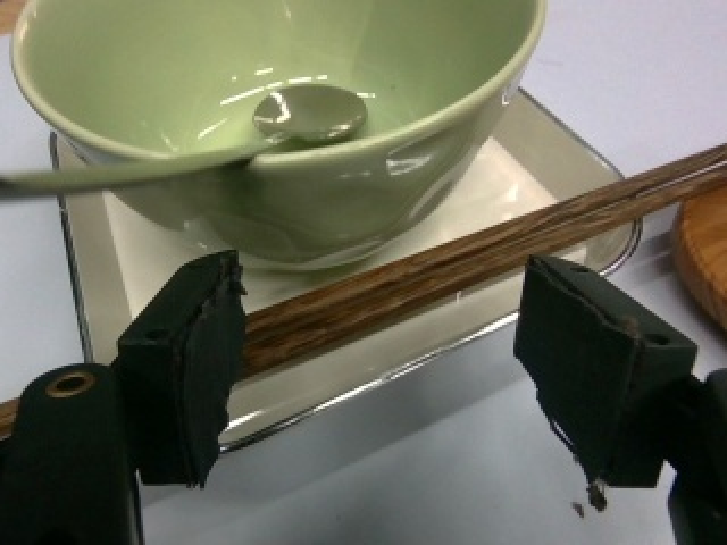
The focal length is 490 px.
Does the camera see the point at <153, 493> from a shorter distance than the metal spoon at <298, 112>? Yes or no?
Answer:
Yes.
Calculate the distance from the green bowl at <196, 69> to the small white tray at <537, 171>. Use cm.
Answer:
Best guess: 11.7 centimeters.
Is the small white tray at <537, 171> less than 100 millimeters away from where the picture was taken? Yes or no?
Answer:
No.
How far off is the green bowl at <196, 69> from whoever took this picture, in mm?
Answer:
Roughly 157 millimeters from the viewpoint.
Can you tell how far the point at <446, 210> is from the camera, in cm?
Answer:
Roughly 15.9 centimeters.
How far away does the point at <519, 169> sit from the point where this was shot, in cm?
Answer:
16.9 centimeters from the camera.
